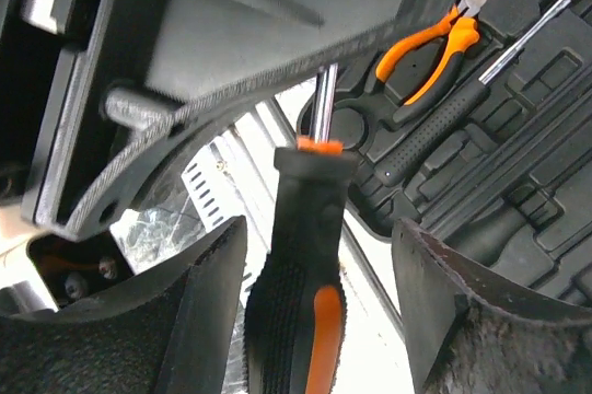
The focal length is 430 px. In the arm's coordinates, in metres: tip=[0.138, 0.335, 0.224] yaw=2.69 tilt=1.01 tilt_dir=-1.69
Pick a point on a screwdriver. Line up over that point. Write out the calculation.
Screwdriver: pixel (296, 308)
Going straight down, the gripper lands at: (318, 223)
Offset right in the picture ~ 0.010 m (as if seen from straight overhead; perspective puts the point's pixel left of the landing spot)
Offset up in the picture ~ -0.021 m
Picture right, in the arm's axes = (cos(yaw), sin(yaw)) = (cos(2.69), sin(2.69)) = (-0.900, 0.436)
Picture up, in the arm's axes = (-sin(yaw), cos(yaw)) = (-0.436, -0.900)
Move = offset right * picture right + offset up * picture up = 0.010 * (-0.900, 0.436) + (-0.021) * (-0.436, -0.900) = (0.000, 0.023) m
Goal = tip + move = (0.138, 0.335) + (0.000, 0.023) = (0.138, 0.358) m
Distance to move = sqrt(0.000**2 + 0.023**2) = 0.023 m
Lined up to begin with (within 0.02 m)? 0.023 >= 0.02, so no
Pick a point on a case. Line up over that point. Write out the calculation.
Case: pixel (546, 186)
Going straight down, the gripper lands at: (318, 223)
Offset right in the picture ~ 0.072 m
Offset up in the picture ~ 0.014 m
Picture right, in the arm's axes = (cos(yaw), sin(yaw)) = (cos(2.69), sin(2.69)) = (-0.900, 0.436)
Picture up, in the arm's axes = (-sin(yaw), cos(yaw)) = (-0.436, -0.900)
Move = offset right * picture right + offset up * picture up = 0.072 * (-0.900, 0.436) + 0.014 * (-0.436, -0.900) = (-0.071, 0.019) m
Goal = tip + move = (0.138, 0.335) + (-0.071, 0.019) = (0.067, 0.354) m
Distance to move = sqrt((-0.071)**2 + 0.019**2) = 0.073 m
Lined up to begin with (within 0.02 m)? 0.073 >= 0.02, so no
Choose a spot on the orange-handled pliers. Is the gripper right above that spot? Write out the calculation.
Orange-handled pliers: pixel (459, 25)
Going straight down, the gripper lands at: (318, 223)
Offset right in the picture ~ 0.019 m
Offset up in the picture ~ 0.133 m
Picture right, in the arm's axes = (cos(yaw), sin(yaw)) = (cos(2.69), sin(2.69)) = (-0.900, 0.436)
Picture up, in the arm's axes = (-sin(yaw), cos(yaw)) = (-0.436, -0.900)
Move = offset right * picture right + offset up * picture up = 0.019 * (-0.900, 0.436) + 0.133 * (-0.436, -0.900) = (-0.075, -0.111) m
Goal = tip + move = (0.138, 0.335) + (-0.075, -0.111) = (0.063, 0.224) m
Distance to move = sqrt((-0.075)**2 + (-0.111)**2) = 0.134 m
Lined up (within 0.02 m)? 0.134 >= 0.02, so no
